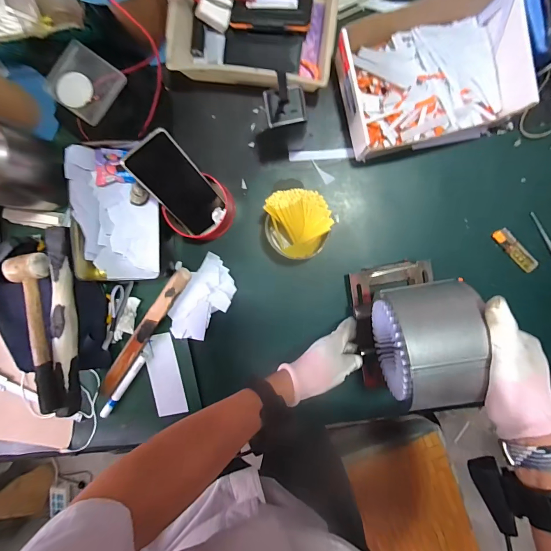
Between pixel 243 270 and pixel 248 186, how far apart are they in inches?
5.78

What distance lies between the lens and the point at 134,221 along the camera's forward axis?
537 mm

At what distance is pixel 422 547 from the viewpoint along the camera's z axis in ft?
2.710

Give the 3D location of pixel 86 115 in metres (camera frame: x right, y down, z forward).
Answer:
(-0.300, -0.254, 0.505)

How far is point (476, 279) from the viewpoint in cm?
54.9

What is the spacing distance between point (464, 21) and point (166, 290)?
636 mm

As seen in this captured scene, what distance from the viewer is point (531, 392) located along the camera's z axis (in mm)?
318

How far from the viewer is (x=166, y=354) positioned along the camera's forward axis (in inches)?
23.22

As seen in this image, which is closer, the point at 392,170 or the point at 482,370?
the point at 482,370

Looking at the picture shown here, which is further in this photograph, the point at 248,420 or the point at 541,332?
the point at 541,332

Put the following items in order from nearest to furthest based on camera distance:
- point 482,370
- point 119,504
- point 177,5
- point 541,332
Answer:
1. point 119,504
2. point 482,370
3. point 177,5
4. point 541,332

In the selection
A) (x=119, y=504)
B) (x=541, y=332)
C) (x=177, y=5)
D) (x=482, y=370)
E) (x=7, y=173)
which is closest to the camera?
(x=119, y=504)

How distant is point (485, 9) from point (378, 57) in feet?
0.551

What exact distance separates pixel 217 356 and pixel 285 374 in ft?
0.648

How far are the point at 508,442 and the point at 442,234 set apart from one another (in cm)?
32.2

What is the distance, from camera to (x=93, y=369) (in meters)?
0.585

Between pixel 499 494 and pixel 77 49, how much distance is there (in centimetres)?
83.0

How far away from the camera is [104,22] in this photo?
0.505m

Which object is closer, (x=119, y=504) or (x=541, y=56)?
(x=119, y=504)

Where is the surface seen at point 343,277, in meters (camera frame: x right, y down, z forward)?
(0.118, 0.003, 0.556)

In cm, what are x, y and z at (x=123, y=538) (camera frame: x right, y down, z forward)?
(-12.4, 21.5, 26.0)

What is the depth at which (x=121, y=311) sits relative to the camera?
56.7cm

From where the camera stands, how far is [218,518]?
0.397 metres
